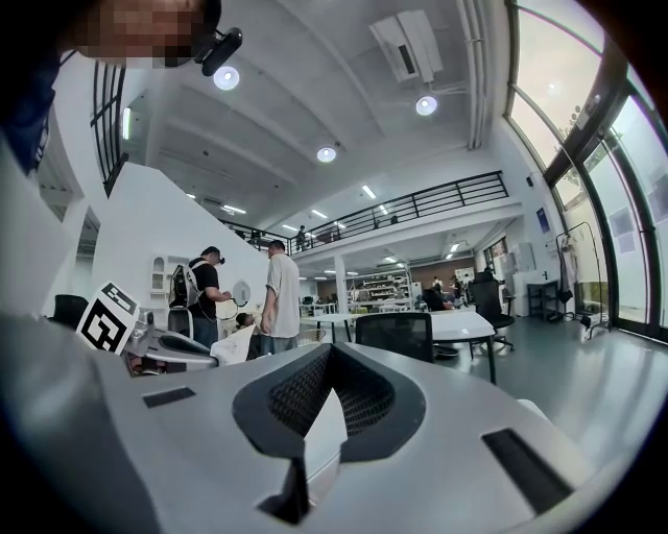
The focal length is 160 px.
Query: Distance from the surface at (285,148) to the surface at (310,178)? Answer in metres. Format: JSON
Result: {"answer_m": 1.63}
Query: Could you estimate how far the surface at (420,211) is from the camera? Answer in metres. Format: JSON
Result: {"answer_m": 3.98}
Query: Find the depth of the surface at (285,148). Answer in metres. Format: JSON
Result: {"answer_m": 4.80}
Query: How long would a straight line from the surface at (402,348) to the surface at (268,177) be? Answer in metres. Format: JSON
Result: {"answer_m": 7.37}
Query: Estimate depth: the surface at (402,348). Answer in metres. Format: JSON
Result: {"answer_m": 0.82}
Query: Give me the depth of the surface at (310,178). Answer in metres. Format: JSON
Result: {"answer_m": 6.11}
Query: Distance from the surface at (234,158) to the surface at (420,211)? Answer in metres. Format: JSON
Result: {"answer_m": 6.71}
